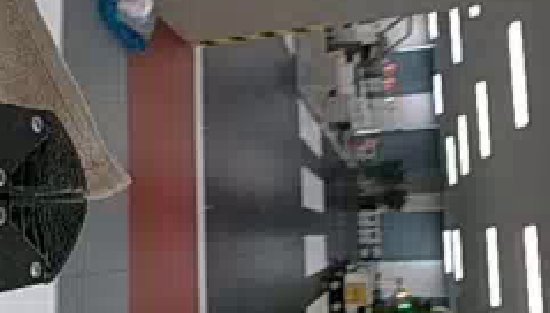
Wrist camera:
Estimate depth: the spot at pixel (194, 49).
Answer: 318.3 centimeters
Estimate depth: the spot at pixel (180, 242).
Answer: 275.5 centimeters
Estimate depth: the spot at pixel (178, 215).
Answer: 276.1 centimeters
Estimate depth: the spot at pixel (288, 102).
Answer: 625.3 centimeters
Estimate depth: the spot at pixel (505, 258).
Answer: 726.4 centimeters
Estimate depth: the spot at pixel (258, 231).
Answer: 441.9 centimeters
